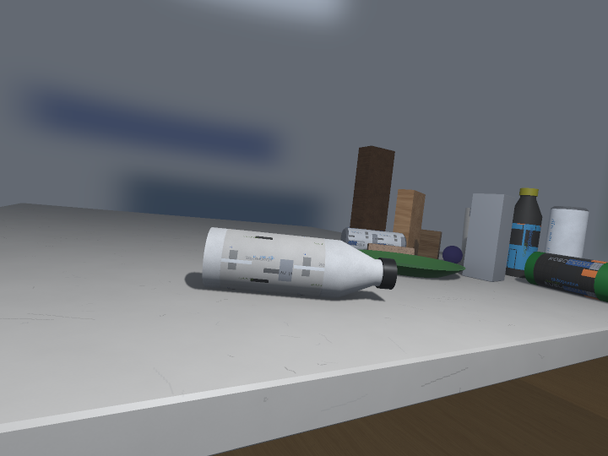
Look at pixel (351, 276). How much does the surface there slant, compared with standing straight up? ~4 degrees
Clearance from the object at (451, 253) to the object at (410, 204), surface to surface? ~8 cm
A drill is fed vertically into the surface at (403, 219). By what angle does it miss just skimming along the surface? ~0 degrees
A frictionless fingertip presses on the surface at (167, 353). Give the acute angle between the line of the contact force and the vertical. ~0 degrees
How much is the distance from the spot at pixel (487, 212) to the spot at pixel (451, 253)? ~18 cm
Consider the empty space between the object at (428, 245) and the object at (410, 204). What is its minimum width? ~2 cm
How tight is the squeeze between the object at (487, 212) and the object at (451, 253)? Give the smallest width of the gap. ~11 cm
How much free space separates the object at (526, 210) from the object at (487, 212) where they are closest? ~9 cm
